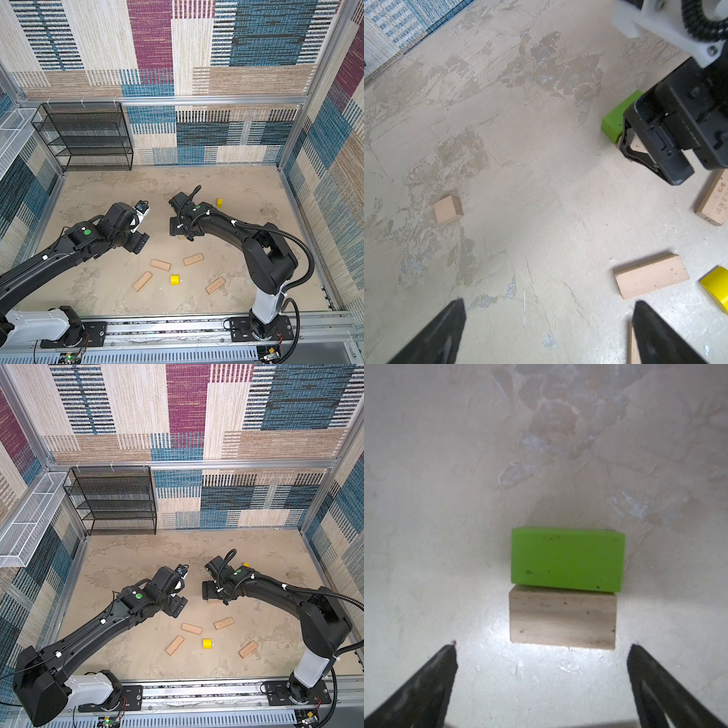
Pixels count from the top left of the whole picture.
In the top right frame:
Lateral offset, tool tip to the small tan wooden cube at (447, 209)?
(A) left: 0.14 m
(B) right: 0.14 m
A

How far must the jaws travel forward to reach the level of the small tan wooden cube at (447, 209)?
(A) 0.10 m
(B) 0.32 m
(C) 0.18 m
C

